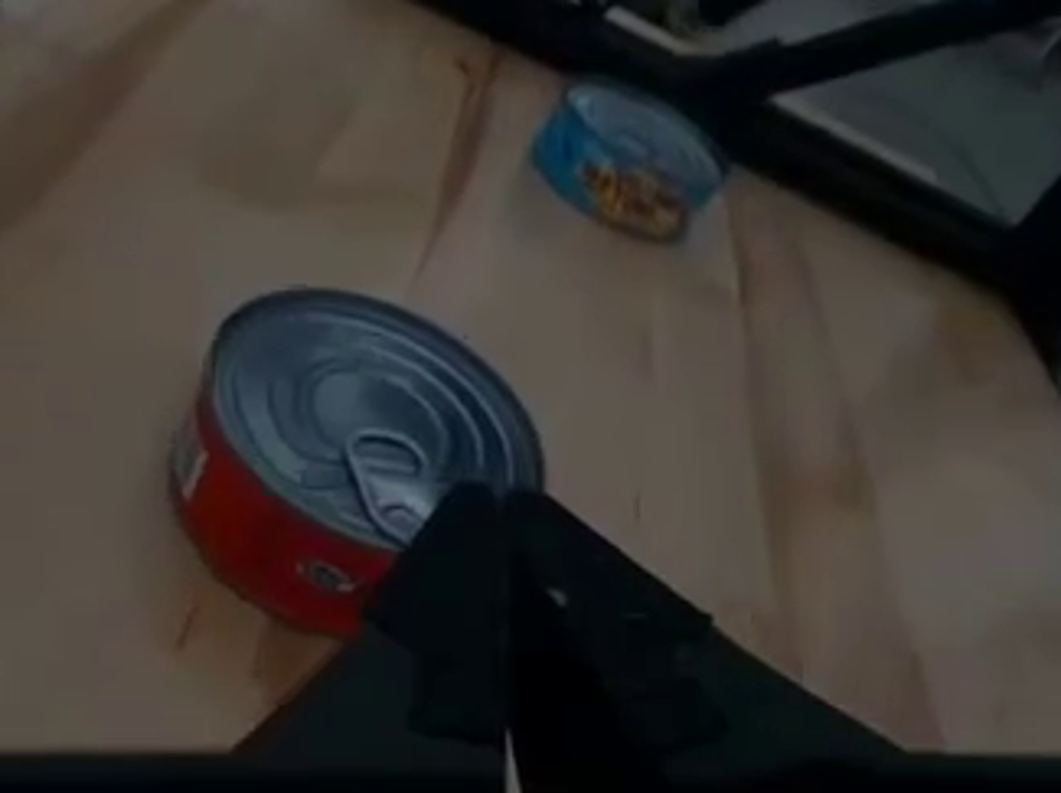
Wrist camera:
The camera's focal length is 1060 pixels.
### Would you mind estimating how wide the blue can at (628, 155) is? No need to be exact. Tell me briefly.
The blue can at (628, 155) is roughly 80mm across.

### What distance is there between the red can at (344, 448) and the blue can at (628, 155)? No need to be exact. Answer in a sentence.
From the red can at (344, 448) to the blue can at (628, 155) it is 262mm.

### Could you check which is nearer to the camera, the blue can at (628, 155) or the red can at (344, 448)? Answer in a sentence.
In the comparison between the blue can at (628, 155) and the red can at (344, 448), the closer to the camera is the red can.

